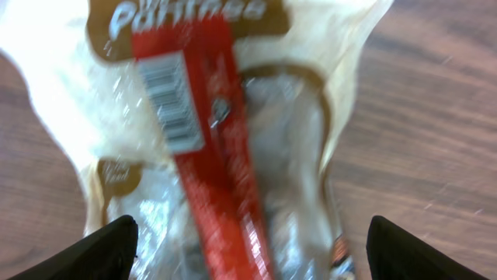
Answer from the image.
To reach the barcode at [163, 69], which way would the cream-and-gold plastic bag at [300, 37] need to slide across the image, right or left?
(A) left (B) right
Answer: (A) left
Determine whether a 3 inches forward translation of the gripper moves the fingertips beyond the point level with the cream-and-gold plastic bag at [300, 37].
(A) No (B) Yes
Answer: (B) Yes
